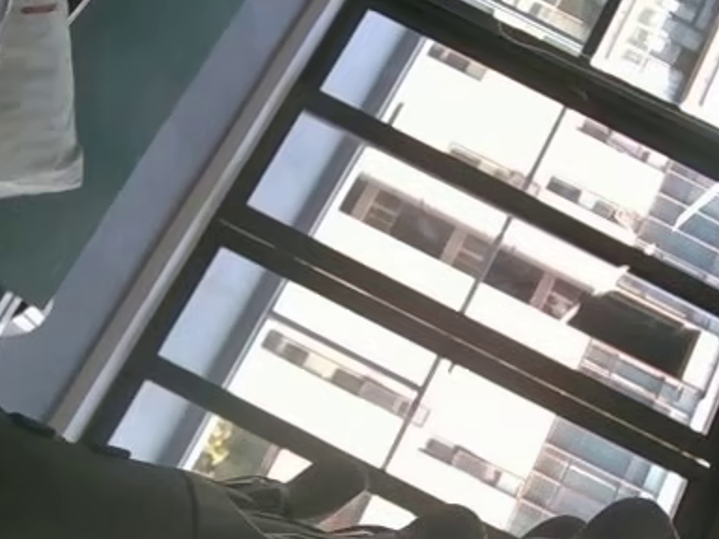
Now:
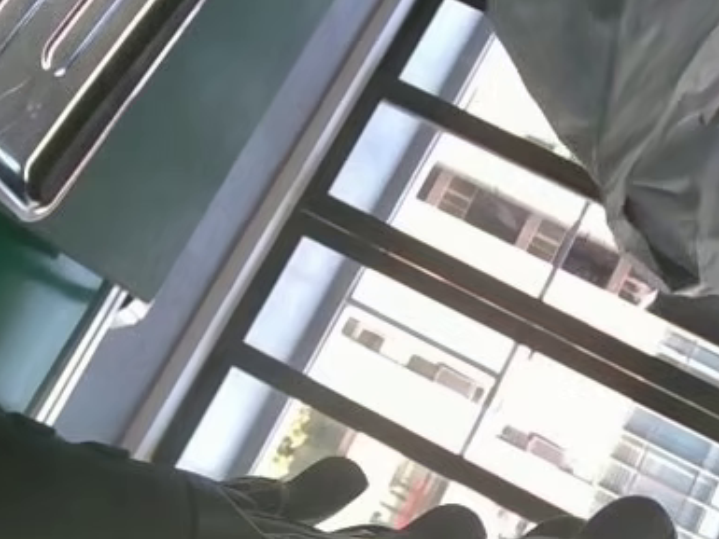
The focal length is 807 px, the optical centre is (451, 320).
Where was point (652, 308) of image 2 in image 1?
[574, 322]
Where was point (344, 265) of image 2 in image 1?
[265, 278]
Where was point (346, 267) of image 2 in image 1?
[267, 280]
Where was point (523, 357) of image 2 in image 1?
[445, 370]
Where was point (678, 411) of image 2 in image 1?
[599, 423]
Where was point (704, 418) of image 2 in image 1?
[624, 430]
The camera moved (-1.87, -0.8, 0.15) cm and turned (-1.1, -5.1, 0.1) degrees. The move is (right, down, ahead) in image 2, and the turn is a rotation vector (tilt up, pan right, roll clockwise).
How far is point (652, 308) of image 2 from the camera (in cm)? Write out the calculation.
Same point in image 1: (574, 322)
Lens distortion: small
With the camera's turn undone = (574, 322) rotated by (1.1, 5.1, -0.1) degrees = (649, 306)
Shift in x = 649 − 652 = -3 px, too small to triangulate
Depth ≈ 234.9 cm
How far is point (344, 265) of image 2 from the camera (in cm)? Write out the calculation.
Same point in image 1: (265, 278)
Lens distortion: small
With the camera's turn undone = (265, 278) rotated by (1.1, 5.1, -0.1) degrees = (339, 264)
Shift in x = 339 − 344 = -5 px, too small to triangulate
Depth ≈ 248.9 cm
